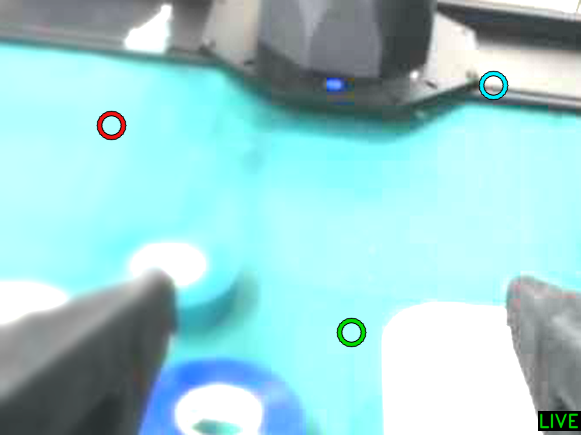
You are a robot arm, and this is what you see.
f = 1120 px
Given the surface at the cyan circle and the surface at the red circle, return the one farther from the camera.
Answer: surface at the cyan circle
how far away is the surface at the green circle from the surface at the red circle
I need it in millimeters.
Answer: 257
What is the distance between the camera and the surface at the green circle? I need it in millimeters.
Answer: 579
